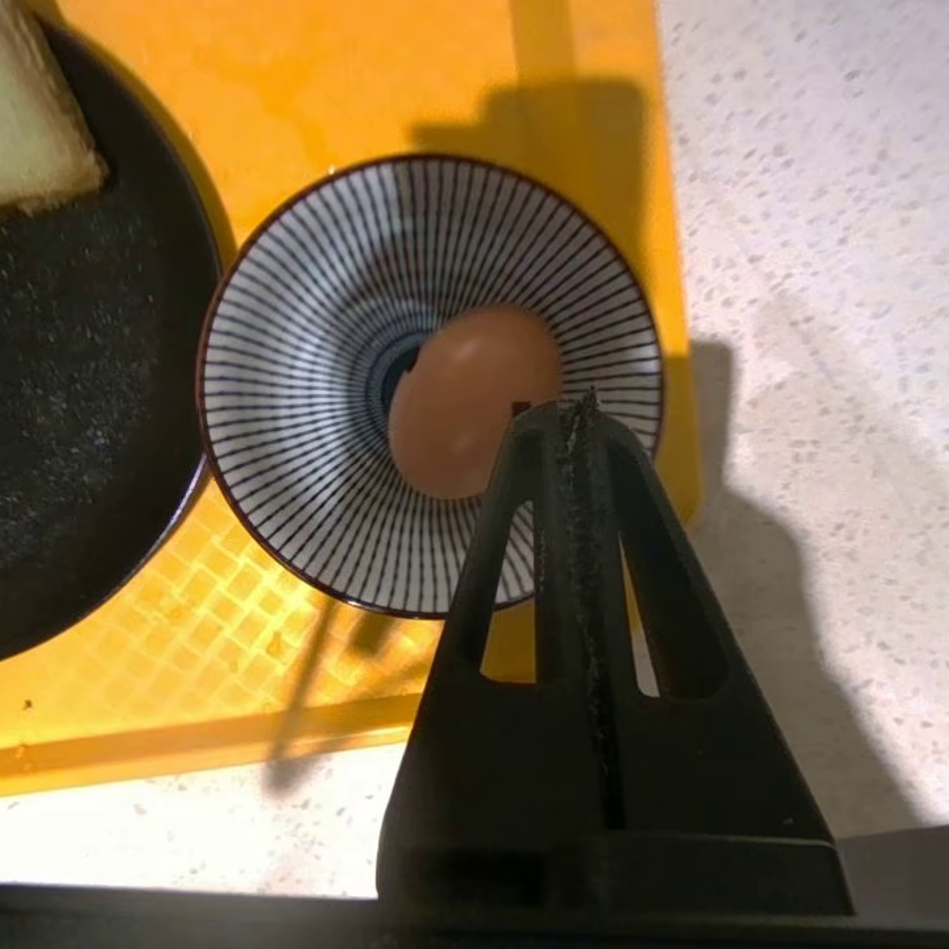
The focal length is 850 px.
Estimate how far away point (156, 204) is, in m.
0.244
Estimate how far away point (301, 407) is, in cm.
24.3
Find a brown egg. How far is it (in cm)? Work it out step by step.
Pixel: (469, 398)
Opposite edges: (403, 479), (536, 316)
Apparent size = √((536 - 403)² + (479 - 316)²) = 210 px
Actual size ≈ 5.9 cm
Distance from the camera = focal length × actual size / apparent size = 850 × 5.9 / 210 = 23.9 cm
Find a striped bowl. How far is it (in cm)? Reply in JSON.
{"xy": [297, 394], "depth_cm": 24.2}
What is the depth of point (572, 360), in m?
0.238
